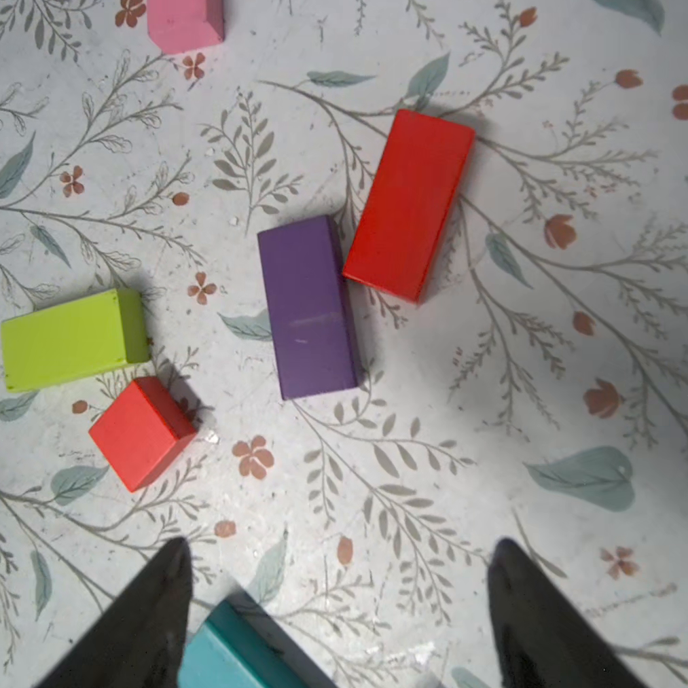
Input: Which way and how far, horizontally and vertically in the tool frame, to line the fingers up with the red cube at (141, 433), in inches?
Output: left by 3.1, then down by 1.3
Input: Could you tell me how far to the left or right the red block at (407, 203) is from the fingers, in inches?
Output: right by 0.8
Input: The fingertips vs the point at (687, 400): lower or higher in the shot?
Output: lower
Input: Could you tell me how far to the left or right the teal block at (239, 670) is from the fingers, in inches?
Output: left by 1.5
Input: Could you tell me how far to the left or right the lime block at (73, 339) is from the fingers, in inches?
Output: left by 4.4
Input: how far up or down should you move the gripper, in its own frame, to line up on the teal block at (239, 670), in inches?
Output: down by 3.7
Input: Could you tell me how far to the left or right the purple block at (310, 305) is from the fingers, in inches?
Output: left by 0.5
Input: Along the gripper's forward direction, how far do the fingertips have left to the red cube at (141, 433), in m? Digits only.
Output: 0.075
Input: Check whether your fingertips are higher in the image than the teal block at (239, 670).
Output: yes
